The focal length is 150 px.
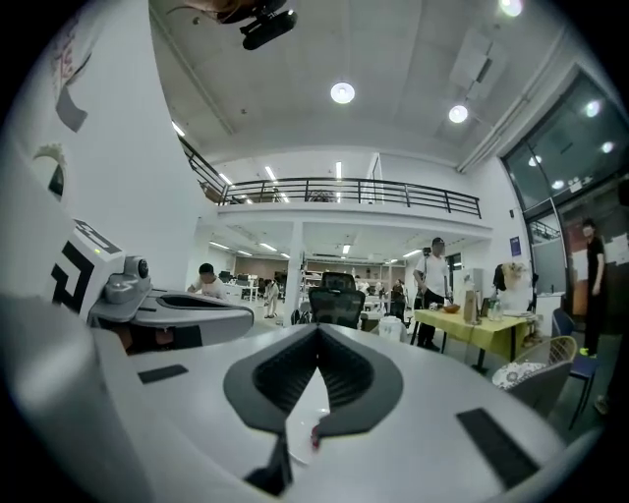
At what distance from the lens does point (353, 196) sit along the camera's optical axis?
3886mm

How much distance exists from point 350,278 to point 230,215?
390.3cm

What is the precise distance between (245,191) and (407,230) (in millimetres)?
4953

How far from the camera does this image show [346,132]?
12.614 feet

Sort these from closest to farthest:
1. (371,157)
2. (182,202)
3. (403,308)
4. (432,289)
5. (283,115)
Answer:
(182,202) → (432,289) → (403,308) → (283,115) → (371,157)

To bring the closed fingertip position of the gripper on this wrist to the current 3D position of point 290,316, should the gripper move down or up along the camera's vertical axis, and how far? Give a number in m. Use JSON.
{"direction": "down", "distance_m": 1.352}

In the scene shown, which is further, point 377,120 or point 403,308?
point 377,120

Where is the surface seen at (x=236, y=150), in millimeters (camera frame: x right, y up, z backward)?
(-2937, 3635, -4368)

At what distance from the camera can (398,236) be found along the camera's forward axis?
3903 millimetres

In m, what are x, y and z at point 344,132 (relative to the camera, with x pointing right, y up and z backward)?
(0.829, 3.708, -3.853)

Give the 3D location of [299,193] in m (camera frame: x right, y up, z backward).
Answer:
(-0.540, 1.706, -4.156)

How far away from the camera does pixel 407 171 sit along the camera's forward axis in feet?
12.562

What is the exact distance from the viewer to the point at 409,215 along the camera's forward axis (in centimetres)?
319.5

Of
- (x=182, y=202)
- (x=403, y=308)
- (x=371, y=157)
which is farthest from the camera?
(x=371, y=157)

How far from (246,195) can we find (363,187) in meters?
3.434

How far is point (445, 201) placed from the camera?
3455 millimetres

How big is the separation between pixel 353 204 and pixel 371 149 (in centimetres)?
228.8

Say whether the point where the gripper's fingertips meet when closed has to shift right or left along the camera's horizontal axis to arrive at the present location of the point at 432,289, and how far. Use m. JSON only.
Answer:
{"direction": "right", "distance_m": 1.853}

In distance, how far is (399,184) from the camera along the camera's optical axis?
3.623m

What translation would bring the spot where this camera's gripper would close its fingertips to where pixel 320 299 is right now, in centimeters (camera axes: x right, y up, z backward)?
(3.7, -40.2, -126.4)

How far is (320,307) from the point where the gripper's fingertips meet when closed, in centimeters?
137.3

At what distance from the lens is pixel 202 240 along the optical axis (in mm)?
4541

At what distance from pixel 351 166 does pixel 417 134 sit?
281.8cm

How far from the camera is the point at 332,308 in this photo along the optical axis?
1.352 metres

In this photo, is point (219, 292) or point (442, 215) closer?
point (219, 292)

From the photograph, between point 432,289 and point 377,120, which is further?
point 377,120

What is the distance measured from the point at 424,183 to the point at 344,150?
265.2 centimetres
